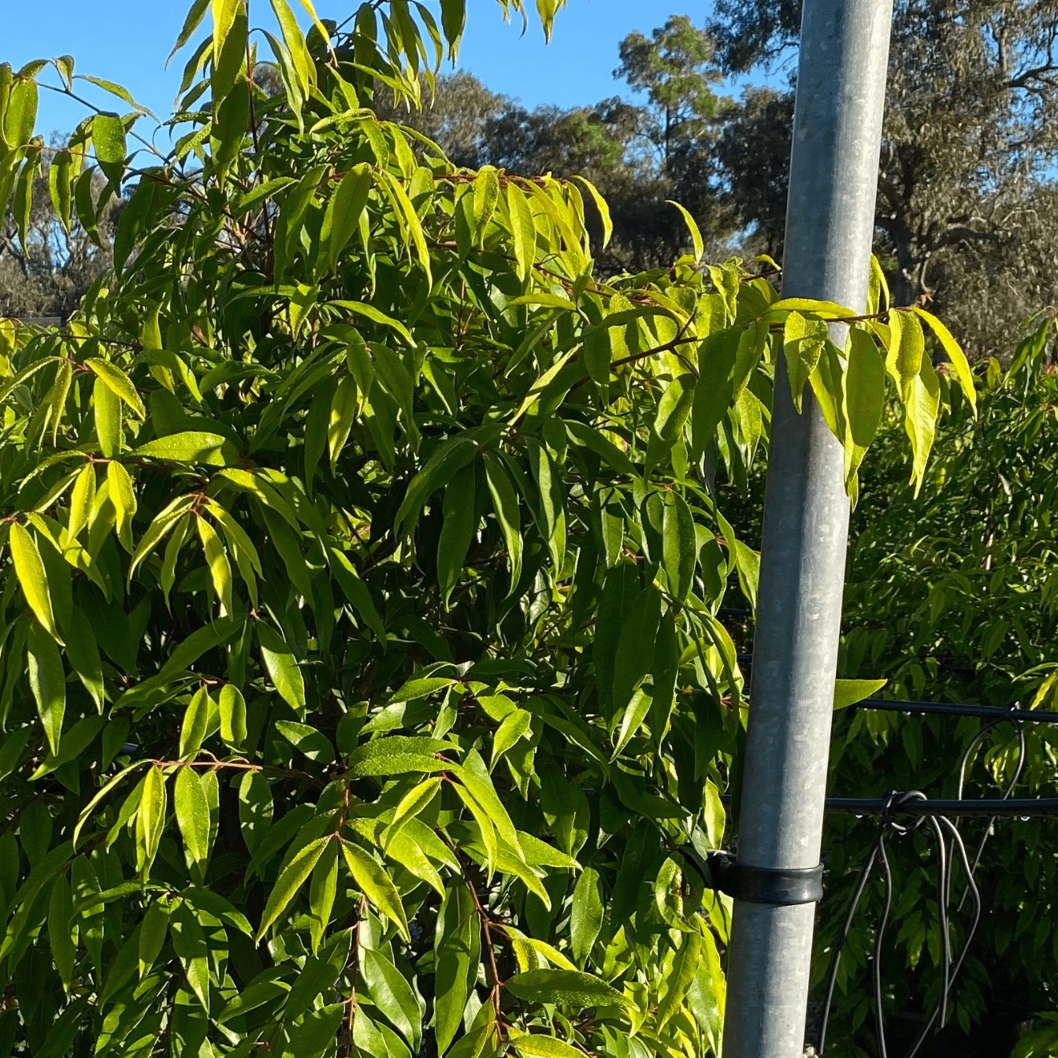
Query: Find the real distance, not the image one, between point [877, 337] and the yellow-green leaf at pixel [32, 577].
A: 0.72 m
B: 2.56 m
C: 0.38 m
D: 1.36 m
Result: A
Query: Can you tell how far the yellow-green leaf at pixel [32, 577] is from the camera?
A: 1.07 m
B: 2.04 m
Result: B
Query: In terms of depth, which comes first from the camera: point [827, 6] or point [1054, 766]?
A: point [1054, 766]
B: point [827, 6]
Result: B
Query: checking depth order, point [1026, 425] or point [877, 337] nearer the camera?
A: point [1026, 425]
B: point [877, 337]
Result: B
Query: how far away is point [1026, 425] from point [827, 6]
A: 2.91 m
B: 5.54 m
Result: A
